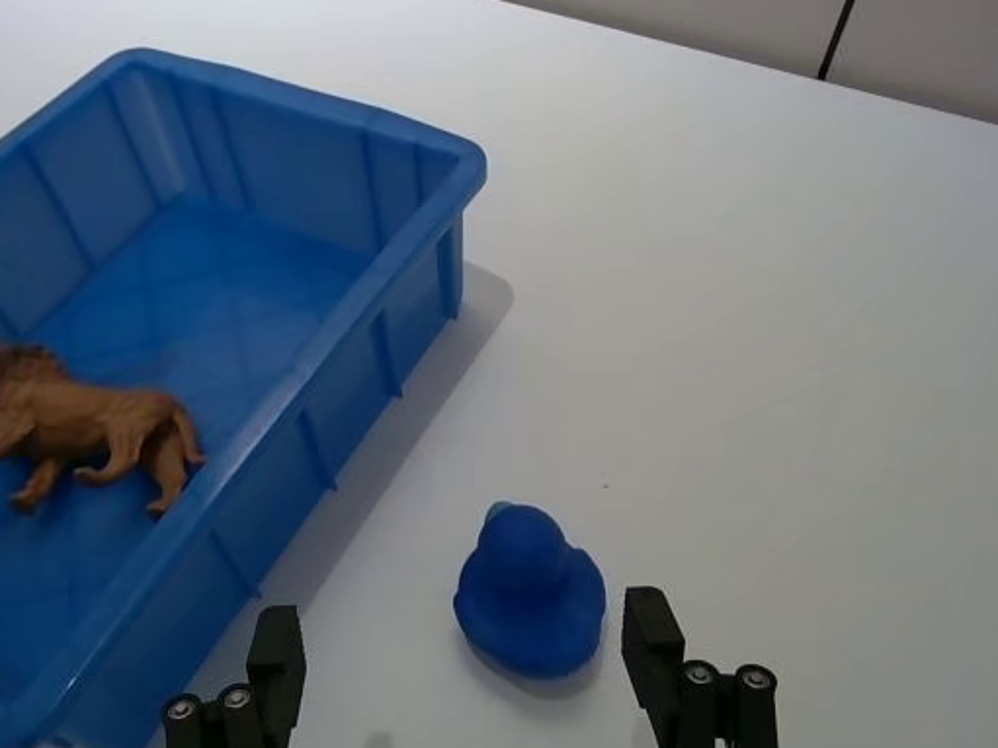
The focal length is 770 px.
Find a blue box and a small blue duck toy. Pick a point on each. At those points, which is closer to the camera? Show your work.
Blue box: pixel (229, 239), depth ≈ 35.8 cm
Small blue duck toy: pixel (528, 602), depth ≈ 22.7 cm
Compare the depths: 22.7 < 35.8
Closer to the camera: small blue duck toy
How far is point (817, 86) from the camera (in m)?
0.41
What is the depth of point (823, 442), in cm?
28.9
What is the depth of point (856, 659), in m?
0.24
